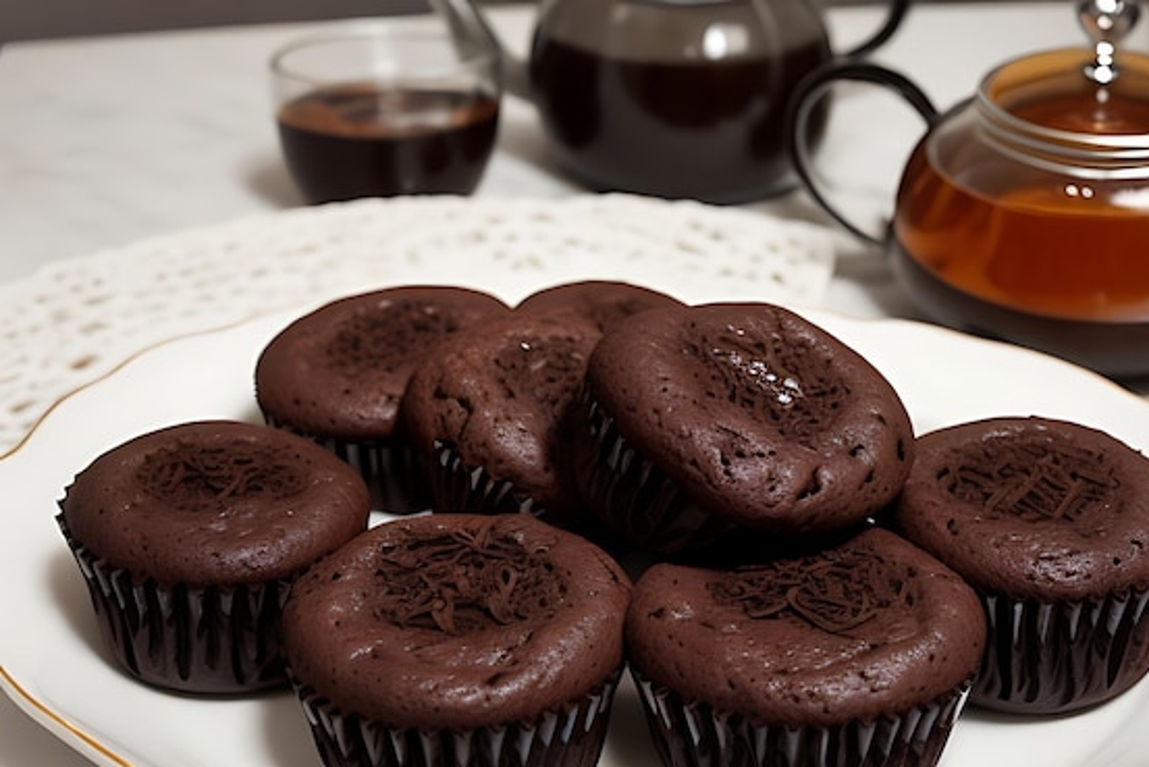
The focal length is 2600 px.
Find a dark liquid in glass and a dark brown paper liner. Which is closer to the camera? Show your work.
Dark liquid in glass: pixel (674, 119), depth: about 84.0 cm
Dark brown paper liner: pixel (798, 761), depth: about 54.4 cm
Comparison: 54.4 < 84.0
Closer to the camera: dark brown paper liner
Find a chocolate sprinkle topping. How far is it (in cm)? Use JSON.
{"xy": [819, 591], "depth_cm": 56.8}
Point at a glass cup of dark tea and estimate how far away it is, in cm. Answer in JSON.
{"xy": [387, 109], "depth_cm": 85.2}
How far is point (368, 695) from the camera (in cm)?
54.2
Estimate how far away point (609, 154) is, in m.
0.862
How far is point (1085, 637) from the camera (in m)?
0.581
